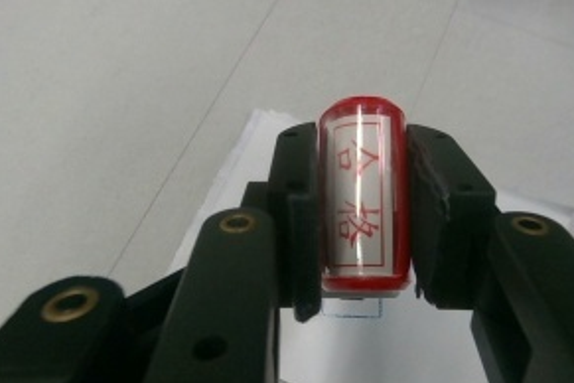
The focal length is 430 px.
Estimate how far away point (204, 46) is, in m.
0.22
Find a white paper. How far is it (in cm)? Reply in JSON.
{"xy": [381, 354], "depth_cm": 16.9}
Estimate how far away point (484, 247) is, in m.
0.08
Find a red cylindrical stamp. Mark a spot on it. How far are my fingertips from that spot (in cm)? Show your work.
Where the fingertips would meet: pixel (350, 183), depth ≈ 10.8 cm
Red cylindrical stamp: pixel (363, 208), depth ≈ 10.1 cm
Ahead = object depth - fingertip depth = 10.1 - 10.8 = -0.7 cm
Right of the fingertips ≈ 0.3 cm
Down from the fingertips ≈ 0.6 cm
Total distance = sqrt(ahead^2 + right^2 + down^2) = sqrt((-0.7)^2 + 0.3^2 + 0.6^2) = 1.0 cm
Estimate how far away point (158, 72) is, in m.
0.22
